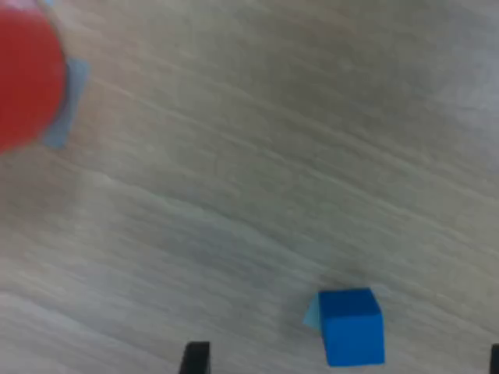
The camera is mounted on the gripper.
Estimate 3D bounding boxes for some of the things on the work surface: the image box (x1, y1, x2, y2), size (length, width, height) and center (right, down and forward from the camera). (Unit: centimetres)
1. blue cube: [319, 288, 384, 367], [2.7, 2.6, 2.5], [4.7, 6.5, 22.7] cm

